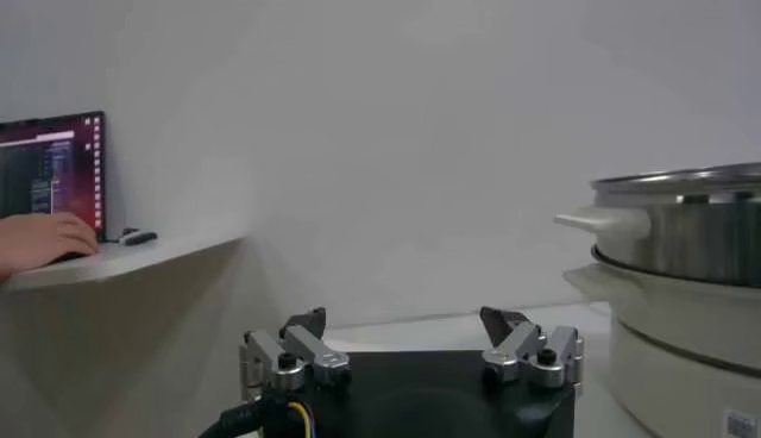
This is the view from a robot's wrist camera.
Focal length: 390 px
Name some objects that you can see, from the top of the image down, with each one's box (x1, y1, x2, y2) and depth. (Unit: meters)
1. laptop screen: [0, 112, 106, 242], 0.750 m
2. white electric steamer pot: [555, 163, 761, 438], 0.282 m
3. small black device: [118, 230, 158, 246], 0.643 m

